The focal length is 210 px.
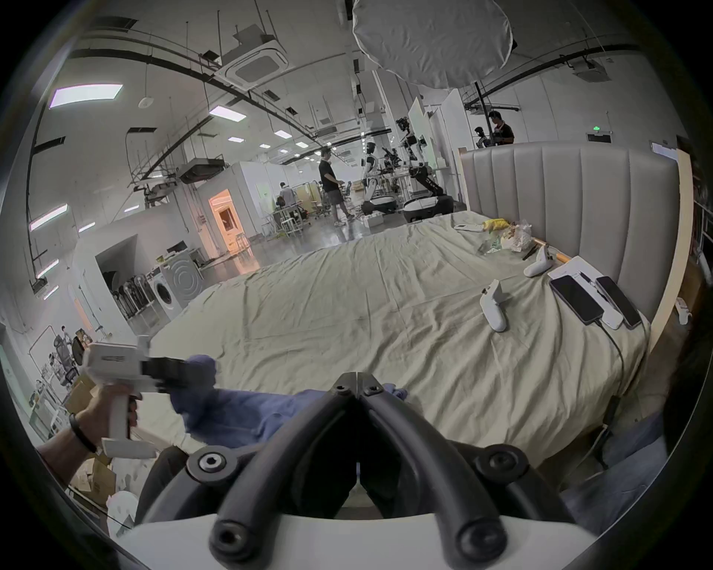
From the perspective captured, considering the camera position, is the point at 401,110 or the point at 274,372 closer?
the point at 274,372

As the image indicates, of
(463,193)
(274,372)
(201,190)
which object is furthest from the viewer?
(201,190)

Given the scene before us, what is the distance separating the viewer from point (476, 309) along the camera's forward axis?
0.419 metres

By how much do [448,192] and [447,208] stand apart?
1423 millimetres

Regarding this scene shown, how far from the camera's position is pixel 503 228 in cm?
70.8

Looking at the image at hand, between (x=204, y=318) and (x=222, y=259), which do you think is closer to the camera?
(x=204, y=318)

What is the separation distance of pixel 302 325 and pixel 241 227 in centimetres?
762.2

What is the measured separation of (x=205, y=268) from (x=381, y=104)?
26.301ft

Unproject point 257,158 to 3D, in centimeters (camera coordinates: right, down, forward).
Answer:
(-366.2, -471.2, 634.6)

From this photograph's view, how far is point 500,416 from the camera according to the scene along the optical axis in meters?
0.212

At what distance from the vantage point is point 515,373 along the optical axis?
257 millimetres

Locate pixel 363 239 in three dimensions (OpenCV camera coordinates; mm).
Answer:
(37, -249, 1139)

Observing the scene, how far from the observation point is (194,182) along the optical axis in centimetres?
576.4

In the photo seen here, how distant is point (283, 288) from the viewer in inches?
32.90

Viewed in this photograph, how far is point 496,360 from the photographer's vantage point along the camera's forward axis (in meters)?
0.295

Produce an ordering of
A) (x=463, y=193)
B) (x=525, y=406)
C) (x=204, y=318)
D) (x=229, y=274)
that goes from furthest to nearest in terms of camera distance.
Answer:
1. (x=229, y=274)
2. (x=463, y=193)
3. (x=204, y=318)
4. (x=525, y=406)

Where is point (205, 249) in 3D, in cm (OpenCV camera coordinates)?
(-544.7, -128.7, 627.2)

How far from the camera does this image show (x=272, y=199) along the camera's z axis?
22.622ft

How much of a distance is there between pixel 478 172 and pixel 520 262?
0.591 metres

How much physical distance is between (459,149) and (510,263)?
0.831 metres

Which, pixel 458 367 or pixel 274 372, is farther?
pixel 274 372

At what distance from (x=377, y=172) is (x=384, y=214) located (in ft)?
2.839

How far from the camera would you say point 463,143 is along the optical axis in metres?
2.198
